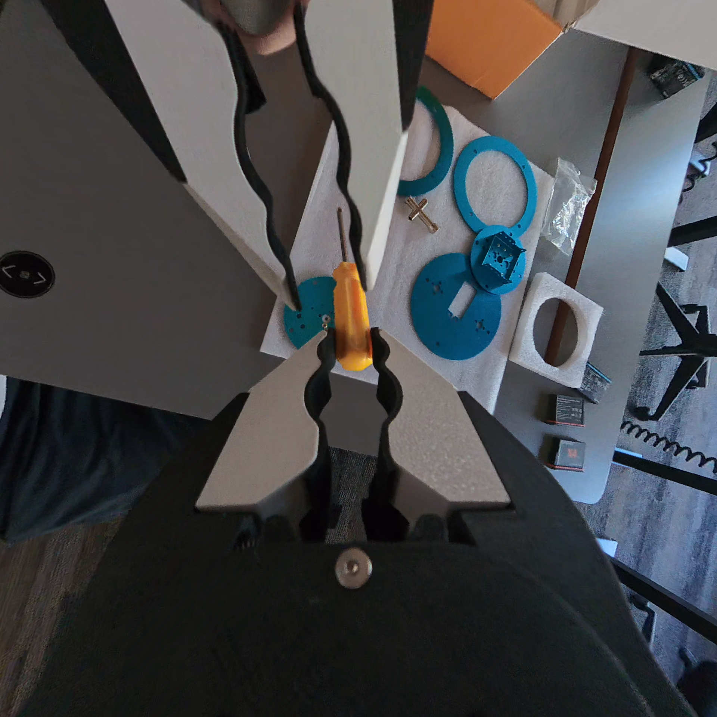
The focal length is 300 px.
Judging by eye, pixel column 131, row 458 is 37.6 cm from the camera.
The camera depth at pixel column 643, row 436 is 145.7 cm.
The straight-line distance between pixel column 356, row 461 and pixel column 688, row 557 is 206.9 cm.
The range from the camera to pixel column 356, row 461 is 110.1 cm.
